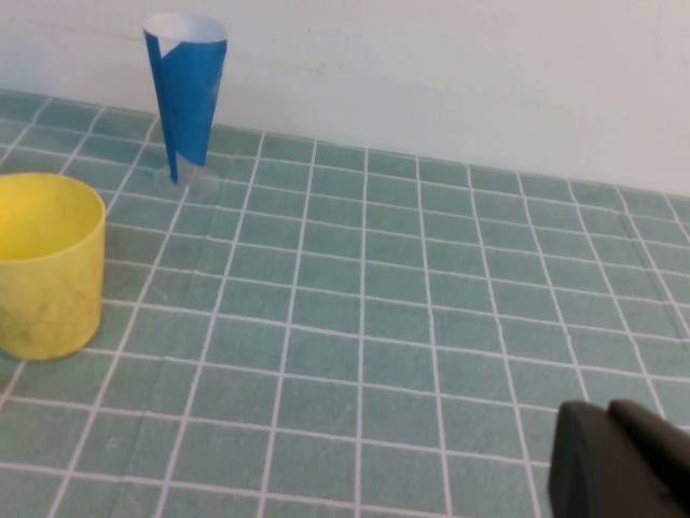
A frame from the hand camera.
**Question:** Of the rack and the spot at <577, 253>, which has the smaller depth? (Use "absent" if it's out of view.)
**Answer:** absent

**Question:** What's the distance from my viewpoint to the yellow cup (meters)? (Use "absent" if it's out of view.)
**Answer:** 0.328 m.

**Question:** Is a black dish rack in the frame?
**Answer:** No.

